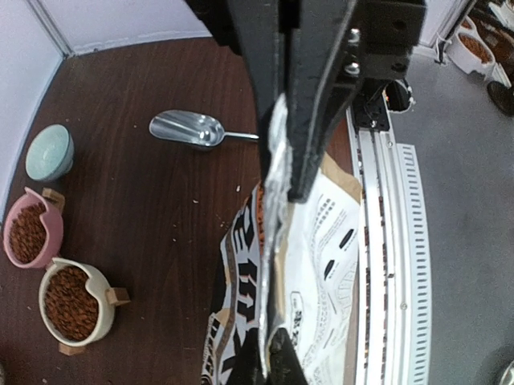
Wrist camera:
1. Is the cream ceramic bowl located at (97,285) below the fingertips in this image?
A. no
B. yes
A.
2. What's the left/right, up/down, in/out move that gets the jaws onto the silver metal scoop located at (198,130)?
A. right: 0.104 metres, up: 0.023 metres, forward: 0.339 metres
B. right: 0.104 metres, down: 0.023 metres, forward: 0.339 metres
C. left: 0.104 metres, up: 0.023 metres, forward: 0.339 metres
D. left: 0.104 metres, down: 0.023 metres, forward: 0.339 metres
C.
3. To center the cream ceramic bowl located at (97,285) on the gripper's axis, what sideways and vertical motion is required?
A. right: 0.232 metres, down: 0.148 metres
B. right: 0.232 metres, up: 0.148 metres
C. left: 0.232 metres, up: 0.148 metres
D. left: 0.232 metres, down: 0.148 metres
D.
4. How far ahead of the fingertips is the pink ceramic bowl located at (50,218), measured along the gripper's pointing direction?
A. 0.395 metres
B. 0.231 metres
B.
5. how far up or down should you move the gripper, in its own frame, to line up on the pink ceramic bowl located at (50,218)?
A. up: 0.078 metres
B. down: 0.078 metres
B.
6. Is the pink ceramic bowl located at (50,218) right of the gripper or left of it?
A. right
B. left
B.
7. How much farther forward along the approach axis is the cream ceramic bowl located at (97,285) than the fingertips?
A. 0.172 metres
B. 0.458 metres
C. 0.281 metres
A.
